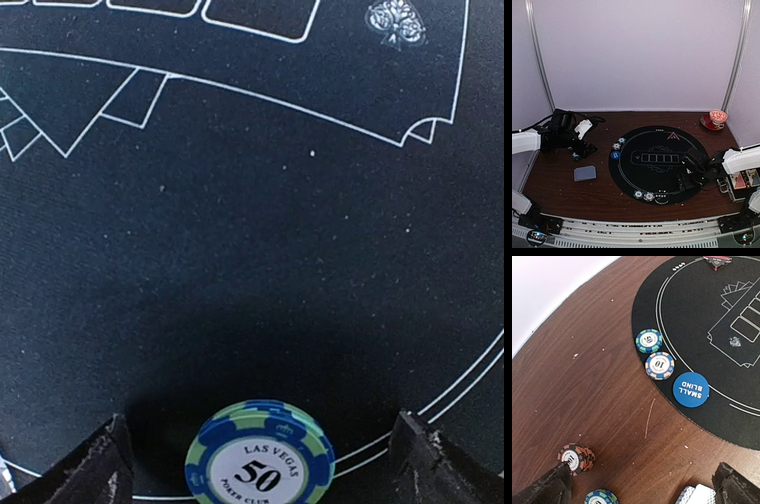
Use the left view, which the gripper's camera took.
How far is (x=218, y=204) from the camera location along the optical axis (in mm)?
93

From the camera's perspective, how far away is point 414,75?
0.09 meters

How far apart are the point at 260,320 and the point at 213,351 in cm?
1.6

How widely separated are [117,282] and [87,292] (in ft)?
0.03

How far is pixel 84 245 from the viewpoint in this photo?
0.09m

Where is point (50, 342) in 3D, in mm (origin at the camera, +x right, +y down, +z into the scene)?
(-62, 28, 95)

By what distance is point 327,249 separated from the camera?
0.09 meters

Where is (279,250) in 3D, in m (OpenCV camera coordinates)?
(0.007, 0.000, 0.093)

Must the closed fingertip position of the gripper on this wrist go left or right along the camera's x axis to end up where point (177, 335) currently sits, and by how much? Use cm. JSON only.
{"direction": "left", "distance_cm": 2.3}

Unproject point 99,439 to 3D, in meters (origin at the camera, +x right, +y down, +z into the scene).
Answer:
(-0.039, 0.048, 0.077)

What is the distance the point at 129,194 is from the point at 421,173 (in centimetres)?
8.2

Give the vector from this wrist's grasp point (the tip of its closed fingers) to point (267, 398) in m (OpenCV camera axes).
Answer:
(0.001, -0.013, 0.001)

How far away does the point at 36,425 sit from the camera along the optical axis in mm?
96

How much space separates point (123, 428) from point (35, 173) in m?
0.08

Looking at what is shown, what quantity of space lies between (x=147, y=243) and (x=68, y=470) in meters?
0.06

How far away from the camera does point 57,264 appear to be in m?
0.10

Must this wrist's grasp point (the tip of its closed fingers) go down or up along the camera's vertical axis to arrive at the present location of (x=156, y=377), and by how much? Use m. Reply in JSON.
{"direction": "up", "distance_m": 0.018}

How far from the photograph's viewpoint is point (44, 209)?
95 millimetres

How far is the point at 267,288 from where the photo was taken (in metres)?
0.09

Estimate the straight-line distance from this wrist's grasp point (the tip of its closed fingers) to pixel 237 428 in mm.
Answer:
15

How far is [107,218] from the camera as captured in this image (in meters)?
0.09

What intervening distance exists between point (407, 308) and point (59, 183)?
10.7 cm
